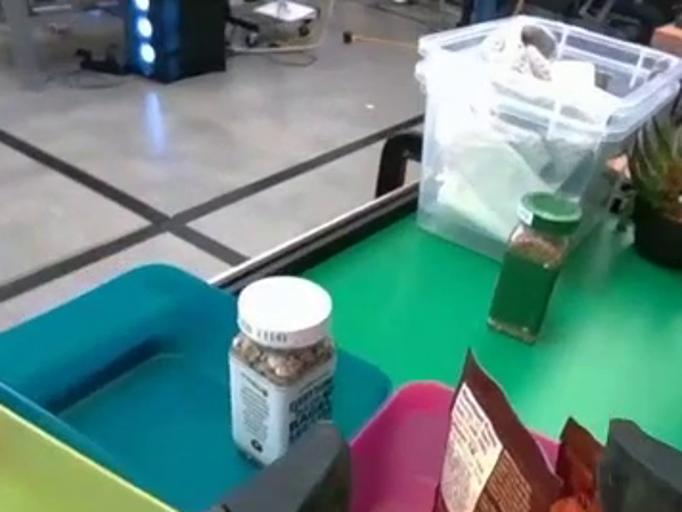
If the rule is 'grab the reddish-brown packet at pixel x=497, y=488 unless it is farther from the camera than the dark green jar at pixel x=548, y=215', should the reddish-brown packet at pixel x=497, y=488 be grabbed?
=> yes
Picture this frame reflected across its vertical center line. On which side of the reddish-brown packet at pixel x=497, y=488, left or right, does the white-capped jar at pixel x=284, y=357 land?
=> right
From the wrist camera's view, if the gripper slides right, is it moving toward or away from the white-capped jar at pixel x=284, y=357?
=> away from
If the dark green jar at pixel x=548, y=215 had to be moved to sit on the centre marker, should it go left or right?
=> left
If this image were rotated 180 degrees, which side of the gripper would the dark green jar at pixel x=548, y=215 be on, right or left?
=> left
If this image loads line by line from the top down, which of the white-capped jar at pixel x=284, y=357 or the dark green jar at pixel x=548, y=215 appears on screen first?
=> the dark green jar
